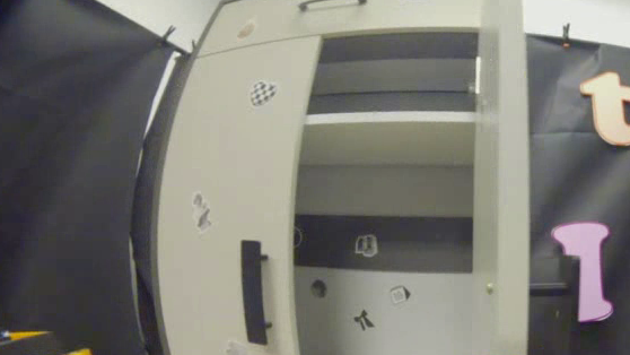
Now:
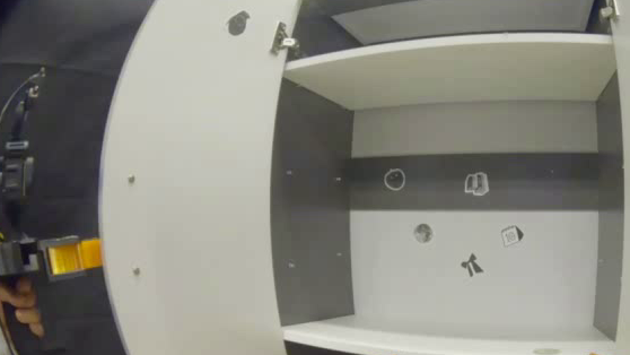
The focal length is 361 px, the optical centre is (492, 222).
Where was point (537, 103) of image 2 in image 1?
[426, 167]
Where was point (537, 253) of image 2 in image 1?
[424, 311]
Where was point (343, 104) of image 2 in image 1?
hidden
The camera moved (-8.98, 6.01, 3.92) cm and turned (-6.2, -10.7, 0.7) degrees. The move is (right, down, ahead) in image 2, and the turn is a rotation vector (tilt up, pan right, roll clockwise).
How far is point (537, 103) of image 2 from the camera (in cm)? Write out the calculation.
Match in image 1: (426, 167)
Lens distortion: too large to triangulate
Estimated depth ≈ 66.2 cm
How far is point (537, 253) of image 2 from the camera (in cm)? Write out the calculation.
Match in image 1: (424, 311)
Lens distortion: too large to triangulate
Estimated depth ≈ 70.2 cm
